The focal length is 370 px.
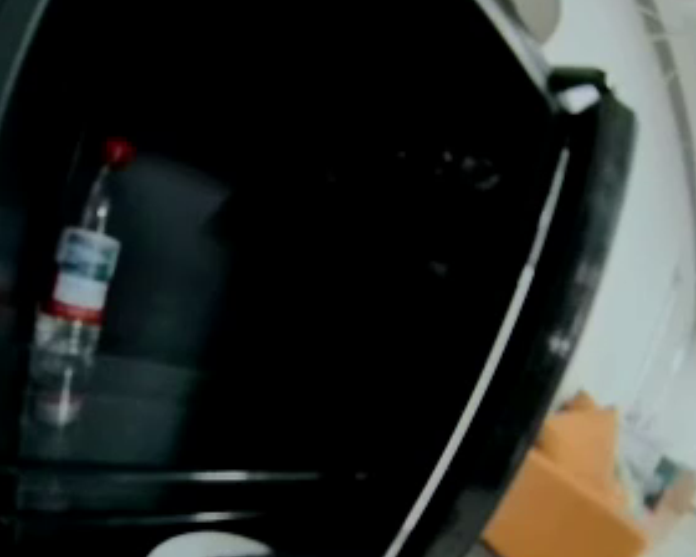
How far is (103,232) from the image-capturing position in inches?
12.99

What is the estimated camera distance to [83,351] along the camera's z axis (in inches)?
12.34

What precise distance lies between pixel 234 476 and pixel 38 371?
0.799 feet

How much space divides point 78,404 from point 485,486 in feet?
1.35

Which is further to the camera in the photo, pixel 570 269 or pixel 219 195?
pixel 219 195

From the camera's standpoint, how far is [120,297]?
37.3cm

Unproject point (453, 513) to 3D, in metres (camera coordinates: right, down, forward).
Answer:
(0.095, 0.185, 0.268)

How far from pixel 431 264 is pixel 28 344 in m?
0.40

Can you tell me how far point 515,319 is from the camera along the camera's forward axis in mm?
300

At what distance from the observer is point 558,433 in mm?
1406

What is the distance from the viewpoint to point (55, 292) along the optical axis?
0.29 m

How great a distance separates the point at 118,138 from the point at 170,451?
395 millimetres

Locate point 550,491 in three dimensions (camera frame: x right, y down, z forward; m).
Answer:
(0.795, 0.737, 1.213)

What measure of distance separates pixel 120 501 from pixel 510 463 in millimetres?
466

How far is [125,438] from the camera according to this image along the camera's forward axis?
1.236 ft

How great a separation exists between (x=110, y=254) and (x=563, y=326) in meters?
0.41

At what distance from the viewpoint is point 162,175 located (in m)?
0.39

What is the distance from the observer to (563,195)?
0.31 meters

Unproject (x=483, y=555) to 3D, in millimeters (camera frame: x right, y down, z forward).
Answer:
(619, 1089, 1270)
